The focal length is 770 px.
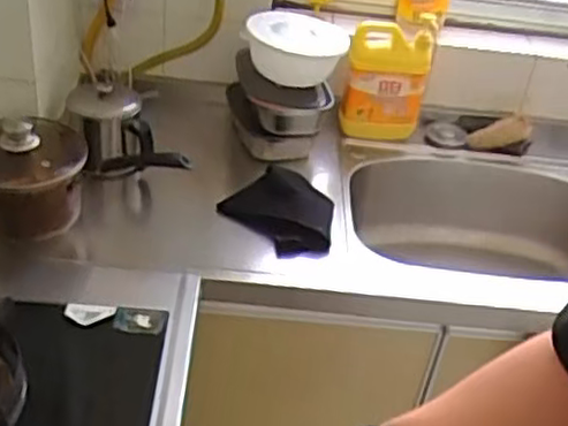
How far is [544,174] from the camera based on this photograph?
1.636 meters

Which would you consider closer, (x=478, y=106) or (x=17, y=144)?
(x=17, y=144)

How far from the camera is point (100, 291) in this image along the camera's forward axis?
47.63 inches

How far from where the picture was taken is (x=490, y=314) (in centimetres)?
119.3

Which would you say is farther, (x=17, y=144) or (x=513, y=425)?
(x=17, y=144)

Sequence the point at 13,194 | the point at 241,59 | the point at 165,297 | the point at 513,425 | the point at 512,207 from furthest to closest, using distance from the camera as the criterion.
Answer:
the point at 512,207 → the point at 241,59 → the point at 165,297 → the point at 13,194 → the point at 513,425

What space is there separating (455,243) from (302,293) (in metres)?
0.606

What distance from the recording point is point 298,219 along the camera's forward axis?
1244 mm

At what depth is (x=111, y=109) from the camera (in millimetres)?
1283

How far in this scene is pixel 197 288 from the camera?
113.6cm

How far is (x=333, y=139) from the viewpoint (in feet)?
4.909

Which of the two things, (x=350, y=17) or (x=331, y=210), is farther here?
(x=350, y=17)

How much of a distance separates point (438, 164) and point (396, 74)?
21.5 centimetres

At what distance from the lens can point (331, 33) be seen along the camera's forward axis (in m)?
1.414

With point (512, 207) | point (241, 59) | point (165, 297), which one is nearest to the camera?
point (165, 297)

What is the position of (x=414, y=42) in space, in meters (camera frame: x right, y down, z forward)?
(0.253, -0.333, 1.494)

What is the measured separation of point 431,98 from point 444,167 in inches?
7.54

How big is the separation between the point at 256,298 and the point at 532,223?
0.736m

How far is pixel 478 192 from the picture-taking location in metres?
1.621

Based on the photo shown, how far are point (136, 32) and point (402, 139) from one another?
590mm

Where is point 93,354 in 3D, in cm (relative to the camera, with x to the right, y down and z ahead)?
(-40.0, 29.7, 161.5)

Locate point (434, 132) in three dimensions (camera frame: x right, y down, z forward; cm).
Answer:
(32.7, -17.3, 166.5)

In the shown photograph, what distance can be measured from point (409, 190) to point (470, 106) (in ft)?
0.957
